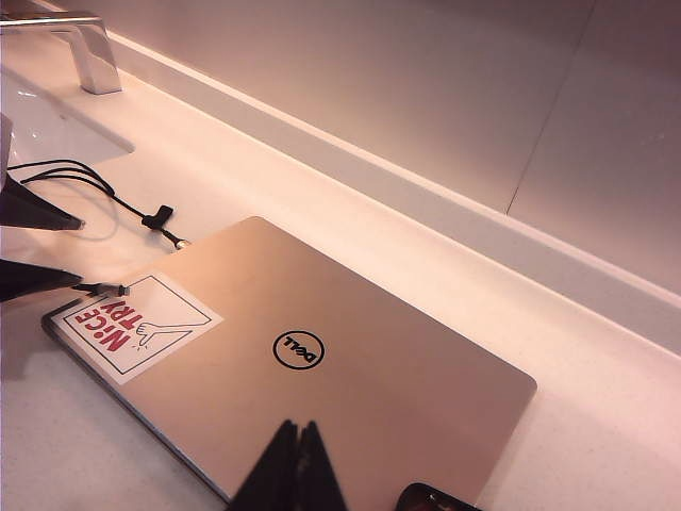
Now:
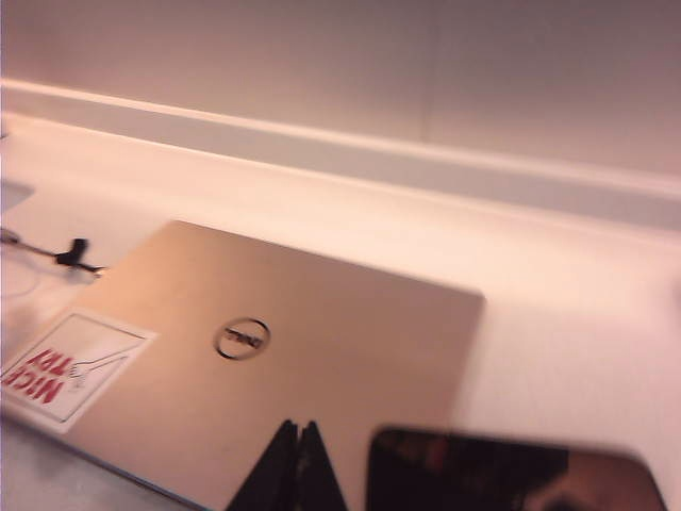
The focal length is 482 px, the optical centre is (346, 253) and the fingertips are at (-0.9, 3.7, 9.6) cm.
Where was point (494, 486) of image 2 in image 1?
out of view
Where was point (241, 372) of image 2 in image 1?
[290, 380]
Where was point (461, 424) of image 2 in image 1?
[485, 506]
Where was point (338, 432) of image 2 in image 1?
[368, 475]
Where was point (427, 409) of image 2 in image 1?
[460, 482]
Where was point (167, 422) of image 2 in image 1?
[215, 405]
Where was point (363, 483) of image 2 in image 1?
out of view
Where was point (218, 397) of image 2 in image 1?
[266, 398]
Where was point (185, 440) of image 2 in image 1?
[228, 428]
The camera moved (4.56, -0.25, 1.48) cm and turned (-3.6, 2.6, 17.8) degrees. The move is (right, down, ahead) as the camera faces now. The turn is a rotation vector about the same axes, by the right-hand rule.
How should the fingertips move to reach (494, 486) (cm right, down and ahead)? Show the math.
Same point in image 1: out of view, so can't triangulate
Depth ≈ 27.9 cm
Right of the camera ≈ 8.5 cm
Down from the camera ≈ 13.3 cm
Offset = (right, down, depth) - fingertips = (8.5, 13.3, 27.9) - (-0.9, 3.7, 9.6) = (9.4, 9.6, 18.3) cm
Between the fingers? no
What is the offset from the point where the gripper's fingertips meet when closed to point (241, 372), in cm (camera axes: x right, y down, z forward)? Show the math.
Same point in image 1: (290, 380)
Lens distortion: small
With the camera's turn undone = (290, 380) rotated by (3.6, -2.6, -17.8) degrees = (306, 363)
Parallax in x = 306 - 241 = 65 px
Pixels from centre = 306 - 346 = -40 px
Depth = (focal length × move right - pixels from centre × move ahead) / parallax = (482 × 4.56 - (-40) × 1.48) / 65 = (2197.92 - (-59.2)) / 65 = 2257.12 / 65 = 34.7 cm
Right of the camera = (x - centre x) × depth / focal length = (241 - 346) × 34.7 / 482 = -7.6 cm
Down from the camera = (y - centre y) × depth / focal length = (372 - 253) × 34.7 / 482 = 8.6 cm
Offset = (right, down, depth) - fingertips = (-7.6, 8.6, 34.7) - (-0.9, 3.7, 9.6) = (-6.7, 4.9, 25.1) cm
Between the fingers? no
